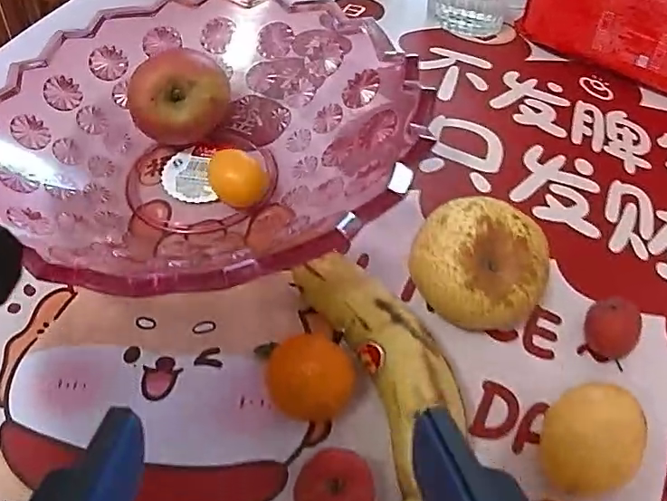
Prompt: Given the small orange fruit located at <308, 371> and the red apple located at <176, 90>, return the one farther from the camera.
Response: The red apple.

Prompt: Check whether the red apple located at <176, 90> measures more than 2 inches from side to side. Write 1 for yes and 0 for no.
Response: 1

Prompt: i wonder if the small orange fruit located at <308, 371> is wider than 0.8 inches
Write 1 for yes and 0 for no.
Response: 1

